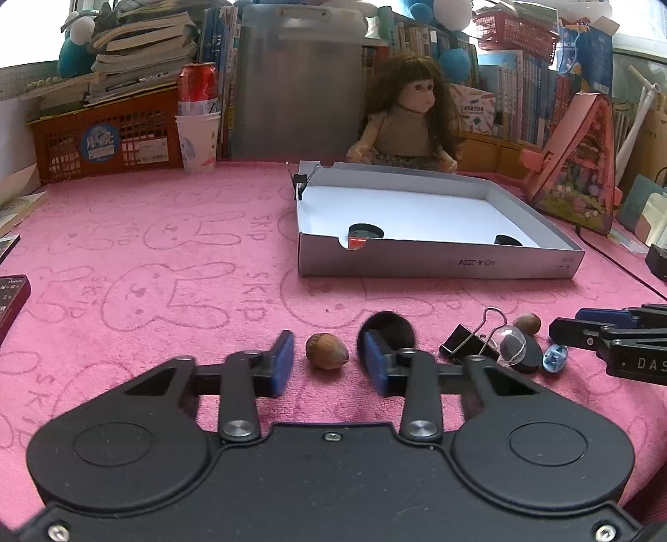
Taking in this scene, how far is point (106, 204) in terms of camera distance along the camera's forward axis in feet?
1.121

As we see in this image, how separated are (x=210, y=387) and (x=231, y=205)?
293 mm

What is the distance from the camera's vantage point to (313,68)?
19.07 inches

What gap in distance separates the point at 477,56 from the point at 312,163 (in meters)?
0.563

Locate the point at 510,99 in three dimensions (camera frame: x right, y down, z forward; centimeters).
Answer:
(39.5, -36.5, 54.0)

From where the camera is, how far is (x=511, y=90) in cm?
52.8

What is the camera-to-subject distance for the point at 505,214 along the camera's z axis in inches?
15.96

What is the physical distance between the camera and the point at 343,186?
42.9 cm

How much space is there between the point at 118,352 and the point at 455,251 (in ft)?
0.827

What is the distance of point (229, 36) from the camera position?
0.417 metres

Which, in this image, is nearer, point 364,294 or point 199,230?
point 364,294

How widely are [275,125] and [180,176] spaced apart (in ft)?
0.631

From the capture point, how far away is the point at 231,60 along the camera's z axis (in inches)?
17.47

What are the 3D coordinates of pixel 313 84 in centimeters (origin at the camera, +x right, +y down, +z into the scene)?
(-3.5, -32.4, 49.8)

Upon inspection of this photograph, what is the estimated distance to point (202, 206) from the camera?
1.131 feet

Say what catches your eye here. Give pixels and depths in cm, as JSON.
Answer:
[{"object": "hazelnut", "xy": [326, 351], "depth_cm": 15.9}, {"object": "grey tray", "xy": [438, 263], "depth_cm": 24.1}]

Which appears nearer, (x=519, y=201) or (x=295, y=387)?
(x=295, y=387)

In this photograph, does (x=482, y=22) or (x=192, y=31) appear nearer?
(x=192, y=31)
